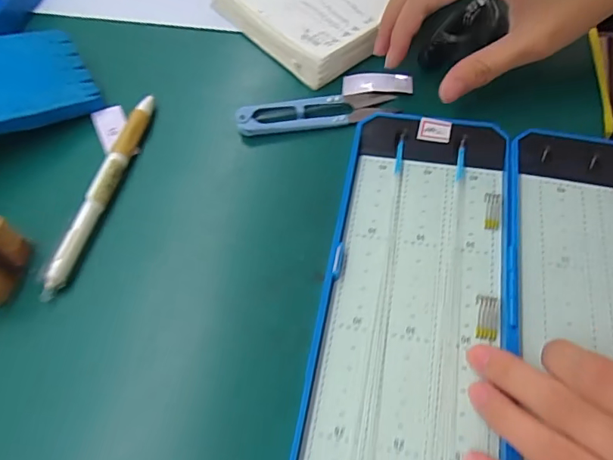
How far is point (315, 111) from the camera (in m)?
0.303
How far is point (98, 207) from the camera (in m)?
0.274
